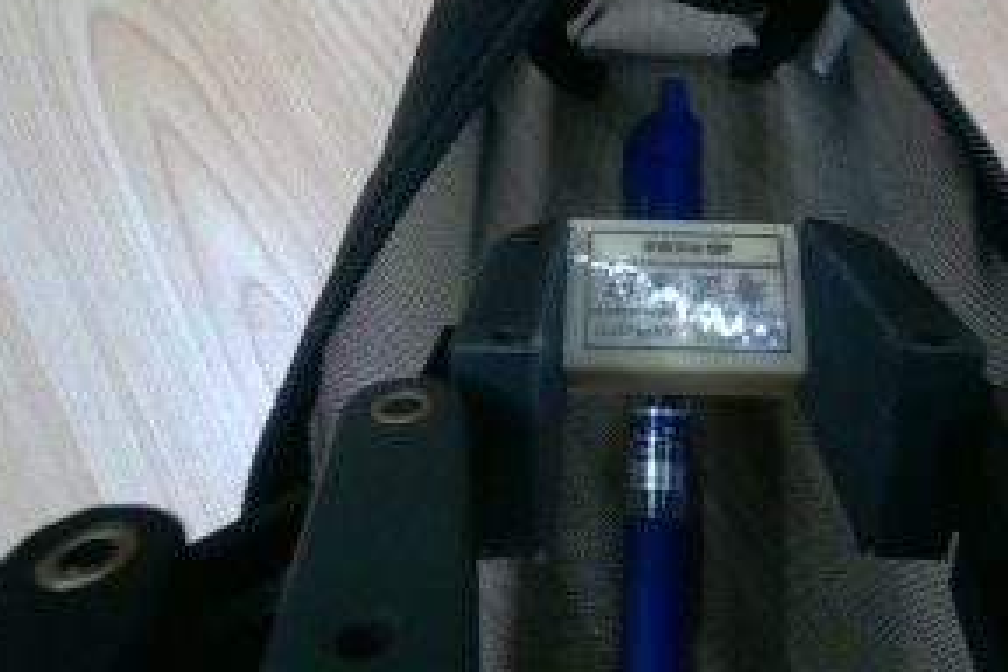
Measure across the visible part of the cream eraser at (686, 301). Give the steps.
True size ≈ 2.2 cm
Endpoints: (686, 222), (686, 393)
Size in pixels = 393 - 222 = 171 px
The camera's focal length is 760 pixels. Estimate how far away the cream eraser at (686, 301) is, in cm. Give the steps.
Distance = focal length · true size / size in pixels = 760 · 2.2 / 171 = 9.8 cm
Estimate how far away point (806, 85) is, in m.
0.177
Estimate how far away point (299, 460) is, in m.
0.085
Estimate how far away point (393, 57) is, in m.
0.187
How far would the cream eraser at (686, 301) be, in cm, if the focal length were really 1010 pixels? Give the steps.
Distance = focal length · true size / size in pixels = 1010 · 2.2 / 171 = 13.0 cm
